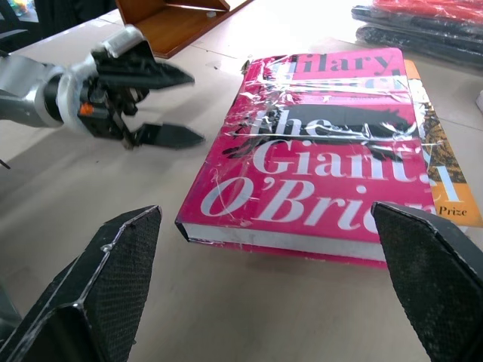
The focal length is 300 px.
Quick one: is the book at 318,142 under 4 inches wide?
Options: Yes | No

No

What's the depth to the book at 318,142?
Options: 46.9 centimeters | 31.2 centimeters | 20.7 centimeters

20.7 centimeters

